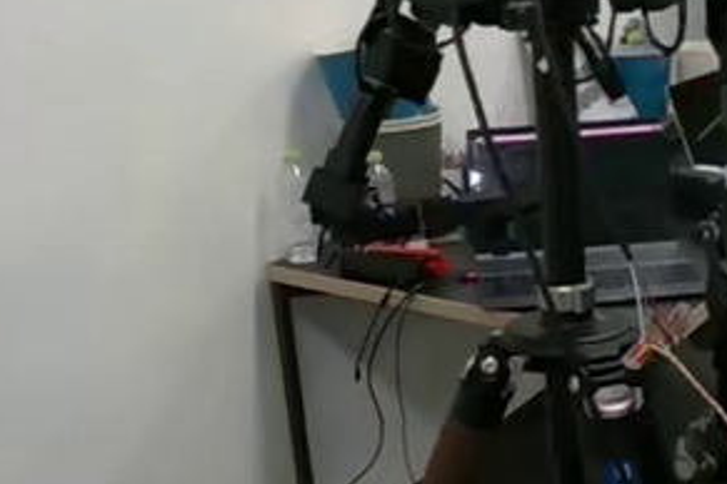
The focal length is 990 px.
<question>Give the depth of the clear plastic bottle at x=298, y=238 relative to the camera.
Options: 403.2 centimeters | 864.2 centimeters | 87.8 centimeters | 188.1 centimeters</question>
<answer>188.1 centimeters</answer>
